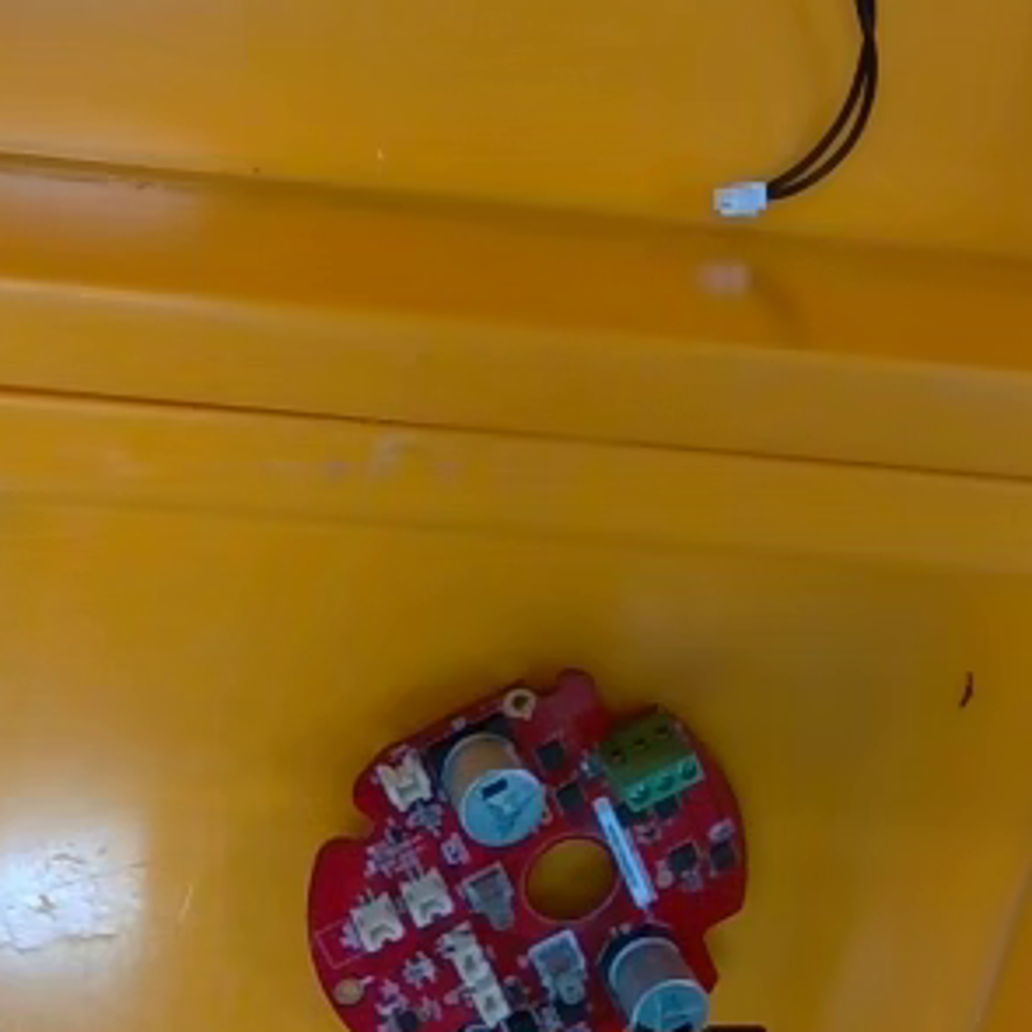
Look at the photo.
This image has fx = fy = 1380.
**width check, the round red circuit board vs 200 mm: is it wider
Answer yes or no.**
no

